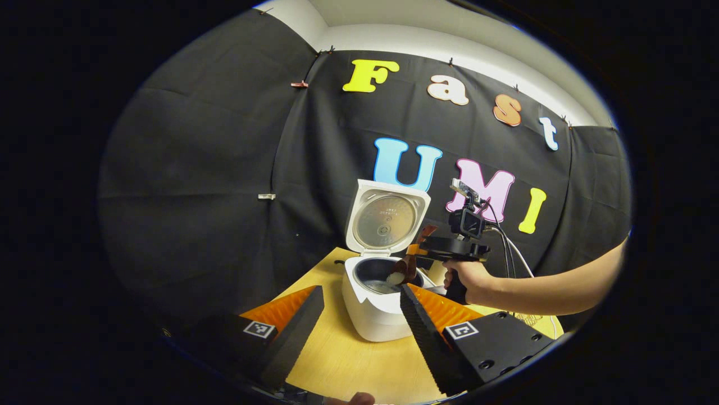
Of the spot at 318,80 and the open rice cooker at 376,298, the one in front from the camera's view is the open rice cooker at 376,298.
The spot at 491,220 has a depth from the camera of 0.741 m.
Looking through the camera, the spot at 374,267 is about 0.529 m away.
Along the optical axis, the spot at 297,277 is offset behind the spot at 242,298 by 0.279 m.
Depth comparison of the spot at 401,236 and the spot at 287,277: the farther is the spot at 287,277.
